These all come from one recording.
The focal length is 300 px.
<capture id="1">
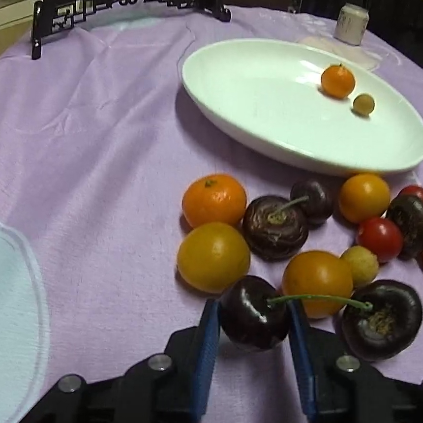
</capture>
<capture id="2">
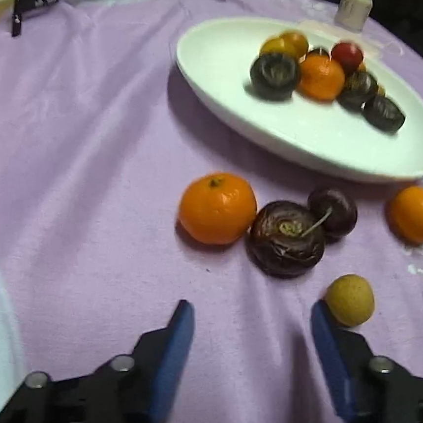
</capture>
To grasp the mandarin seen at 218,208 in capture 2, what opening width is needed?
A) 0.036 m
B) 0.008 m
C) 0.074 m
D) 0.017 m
A
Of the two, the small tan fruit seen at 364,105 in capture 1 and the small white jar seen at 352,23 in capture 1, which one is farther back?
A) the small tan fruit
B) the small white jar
B
